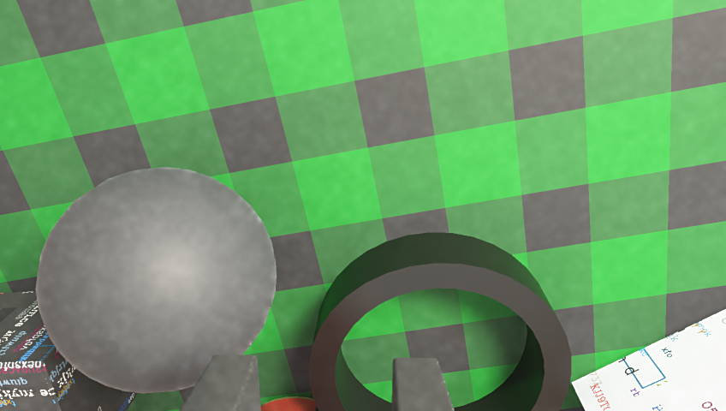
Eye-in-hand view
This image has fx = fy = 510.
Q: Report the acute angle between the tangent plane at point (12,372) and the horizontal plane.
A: 0 deg.
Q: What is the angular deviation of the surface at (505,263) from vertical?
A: 0 deg.
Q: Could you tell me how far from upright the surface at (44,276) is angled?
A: 41 deg.
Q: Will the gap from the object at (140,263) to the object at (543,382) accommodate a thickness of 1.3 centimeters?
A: Yes.
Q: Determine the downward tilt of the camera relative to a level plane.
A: 68 deg.
